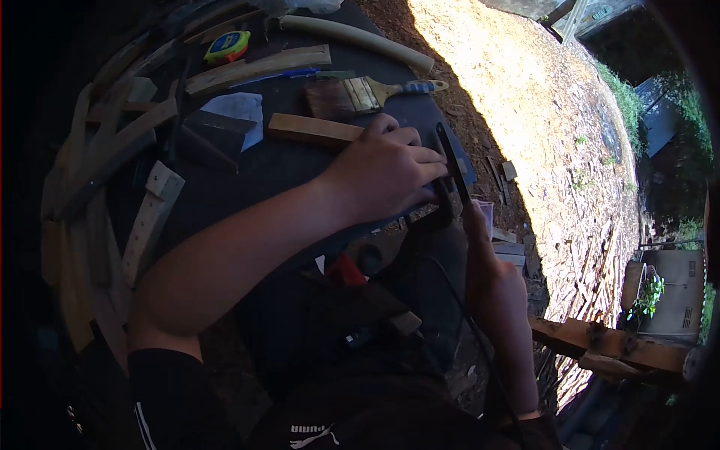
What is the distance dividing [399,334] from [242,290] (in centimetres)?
27.1

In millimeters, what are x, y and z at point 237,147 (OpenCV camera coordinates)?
(-148, -92, 215)

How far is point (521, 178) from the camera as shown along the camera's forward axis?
3.963 feet

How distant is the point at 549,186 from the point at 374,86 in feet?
5.611

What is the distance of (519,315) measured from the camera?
0.217m

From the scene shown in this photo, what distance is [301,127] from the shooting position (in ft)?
0.765

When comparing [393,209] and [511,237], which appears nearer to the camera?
[393,209]

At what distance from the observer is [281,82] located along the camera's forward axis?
0.249 metres

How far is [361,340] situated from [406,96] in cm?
38.8

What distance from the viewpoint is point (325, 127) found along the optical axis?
23.9 cm

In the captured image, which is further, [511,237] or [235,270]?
[511,237]

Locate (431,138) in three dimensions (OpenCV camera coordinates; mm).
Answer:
(86, -129, 299)

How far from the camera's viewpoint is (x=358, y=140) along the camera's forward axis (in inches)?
8.73

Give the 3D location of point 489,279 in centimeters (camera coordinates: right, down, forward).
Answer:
(13.5, 5.6, 23.4)

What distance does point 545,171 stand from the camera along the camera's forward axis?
1298 mm

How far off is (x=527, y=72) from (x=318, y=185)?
7.160 ft

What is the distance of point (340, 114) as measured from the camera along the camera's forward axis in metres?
0.252

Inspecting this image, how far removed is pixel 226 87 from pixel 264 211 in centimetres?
20.6

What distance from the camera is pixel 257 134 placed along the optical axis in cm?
23.4

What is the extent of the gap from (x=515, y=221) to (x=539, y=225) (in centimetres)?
31.5
